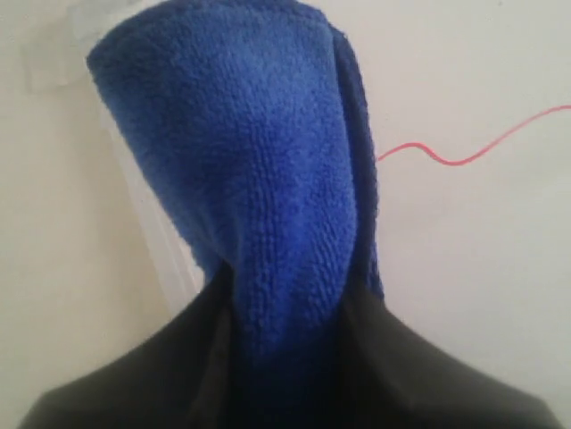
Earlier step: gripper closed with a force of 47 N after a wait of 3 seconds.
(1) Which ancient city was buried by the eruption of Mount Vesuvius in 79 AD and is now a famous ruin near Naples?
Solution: The city was Pompeii.
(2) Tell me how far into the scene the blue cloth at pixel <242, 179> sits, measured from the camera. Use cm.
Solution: 9.9
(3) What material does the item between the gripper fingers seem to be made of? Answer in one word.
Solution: Fabric
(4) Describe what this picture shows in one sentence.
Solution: A dark gripper holds a folded blue towel above a pale surface with a wavy red line drawn on it.
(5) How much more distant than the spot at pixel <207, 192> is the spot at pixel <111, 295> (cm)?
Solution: 10.3
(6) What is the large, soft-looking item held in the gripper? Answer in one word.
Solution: Cloth
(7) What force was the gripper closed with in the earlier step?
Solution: The gripper was closed with a force of 47 N.
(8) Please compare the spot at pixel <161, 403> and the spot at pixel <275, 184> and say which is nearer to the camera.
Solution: spot at pixel <161, 403>
